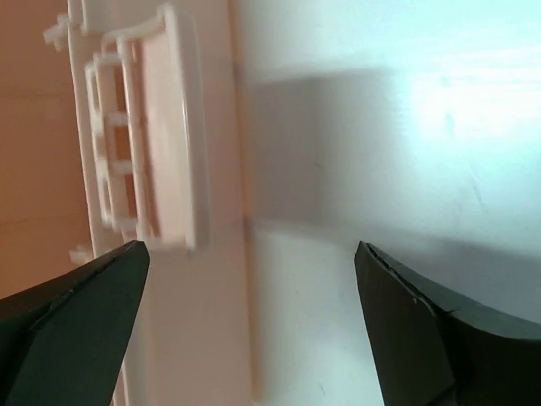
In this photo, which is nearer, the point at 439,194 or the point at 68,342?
the point at 68,342

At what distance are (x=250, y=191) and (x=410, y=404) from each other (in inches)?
7.06

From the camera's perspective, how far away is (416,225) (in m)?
0.20

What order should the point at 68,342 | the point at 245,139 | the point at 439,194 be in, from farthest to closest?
the point at 245,139 → the point at 439,194 → the point at 68,342

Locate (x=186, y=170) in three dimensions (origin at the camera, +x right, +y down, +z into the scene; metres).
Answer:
(-0.033, -0.013, 0.152)

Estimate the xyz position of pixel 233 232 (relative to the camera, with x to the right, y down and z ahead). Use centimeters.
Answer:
(-2.3, 1.9, 24.6)

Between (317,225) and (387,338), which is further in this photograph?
(317,225)

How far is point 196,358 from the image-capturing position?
0.720 ft

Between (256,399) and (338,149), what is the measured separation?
19.1 centimetres

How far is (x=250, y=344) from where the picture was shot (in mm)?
277

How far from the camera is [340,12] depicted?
204 mm

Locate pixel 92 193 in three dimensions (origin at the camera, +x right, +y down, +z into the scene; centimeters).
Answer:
(-8.1, -0.4, 17.6)

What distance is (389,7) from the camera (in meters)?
0.19

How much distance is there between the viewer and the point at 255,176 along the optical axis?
254mm

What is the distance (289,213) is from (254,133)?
56 mm

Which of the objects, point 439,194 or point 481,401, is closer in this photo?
point 481,401

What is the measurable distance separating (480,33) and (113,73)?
0.16 m

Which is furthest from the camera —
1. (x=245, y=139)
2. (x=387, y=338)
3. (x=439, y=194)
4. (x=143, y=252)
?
(x=245, y=139)

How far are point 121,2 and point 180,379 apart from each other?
0.19 m

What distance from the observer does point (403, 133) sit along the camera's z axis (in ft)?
0.63

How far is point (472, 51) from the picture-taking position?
0.559ft

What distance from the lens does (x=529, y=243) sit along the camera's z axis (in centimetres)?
16.6

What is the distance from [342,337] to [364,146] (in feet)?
0.37
